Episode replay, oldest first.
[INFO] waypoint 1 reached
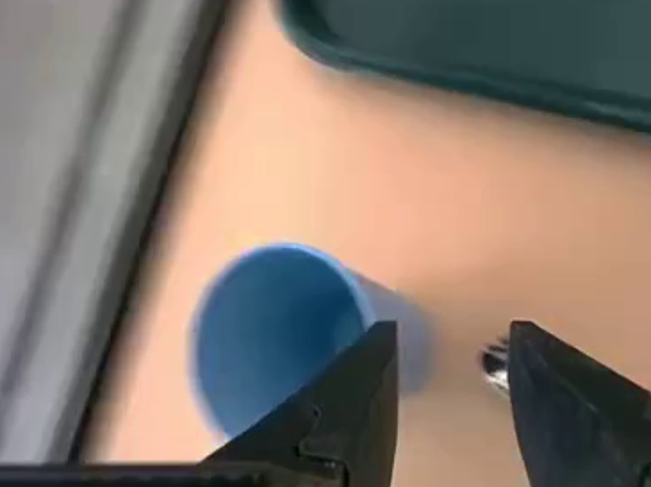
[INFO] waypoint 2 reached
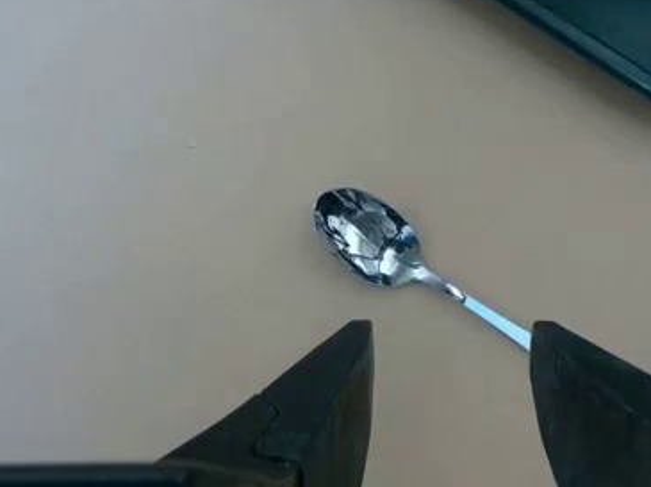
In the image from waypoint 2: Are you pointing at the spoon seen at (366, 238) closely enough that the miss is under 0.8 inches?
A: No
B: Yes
A
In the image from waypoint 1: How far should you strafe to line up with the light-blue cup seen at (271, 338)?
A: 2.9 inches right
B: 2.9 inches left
B
